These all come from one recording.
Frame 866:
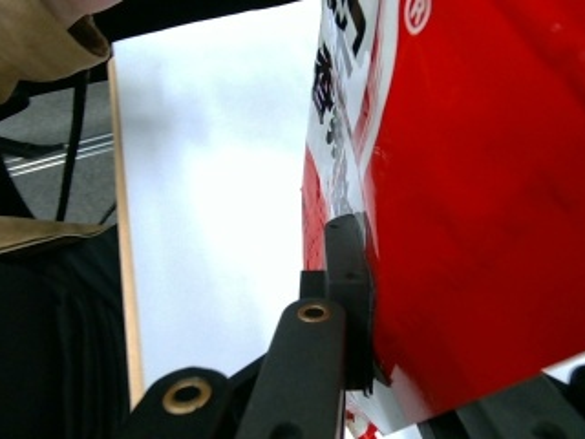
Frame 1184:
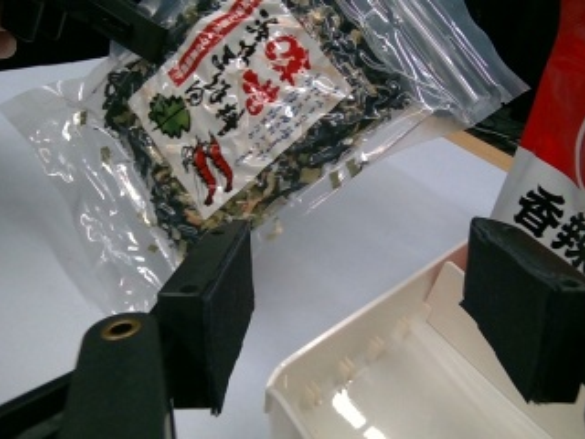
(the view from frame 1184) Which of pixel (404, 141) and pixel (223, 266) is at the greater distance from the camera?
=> Pixel (404, 141) sits farther back.
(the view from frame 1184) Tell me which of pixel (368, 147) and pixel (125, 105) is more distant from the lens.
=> Probably pixel (125, 105).
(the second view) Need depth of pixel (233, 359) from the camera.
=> The camera is 8.4 cm from pixel (233, 359).
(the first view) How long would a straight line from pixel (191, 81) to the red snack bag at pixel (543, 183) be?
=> Estimated: 47.1 cm.
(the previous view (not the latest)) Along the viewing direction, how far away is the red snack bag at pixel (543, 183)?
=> Looks like 4.1 cm.
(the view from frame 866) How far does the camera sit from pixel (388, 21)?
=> Roughly 6.8 cm.
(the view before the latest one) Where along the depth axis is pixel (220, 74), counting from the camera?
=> That's 46.6 cm.
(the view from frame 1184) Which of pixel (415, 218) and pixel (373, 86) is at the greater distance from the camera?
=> Pixel (415, 218) is further.
